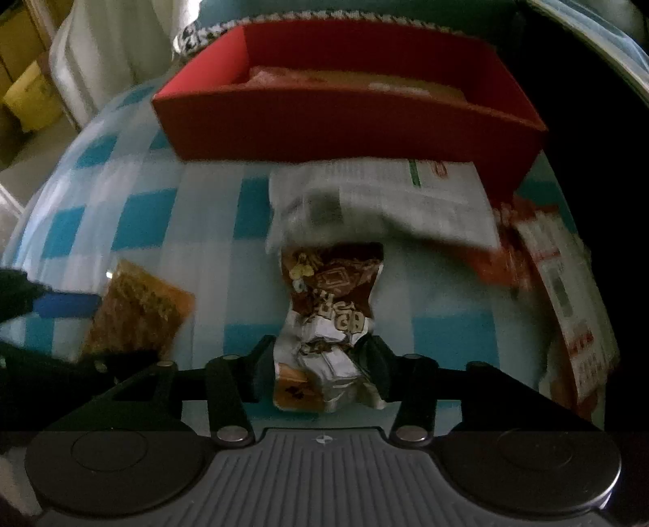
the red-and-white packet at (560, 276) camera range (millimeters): 149
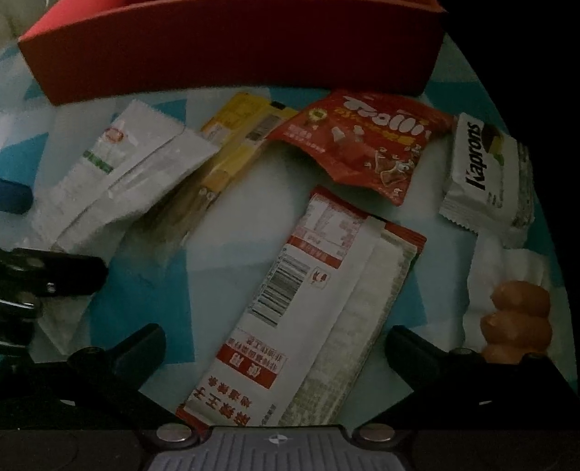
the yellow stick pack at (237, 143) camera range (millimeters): 181
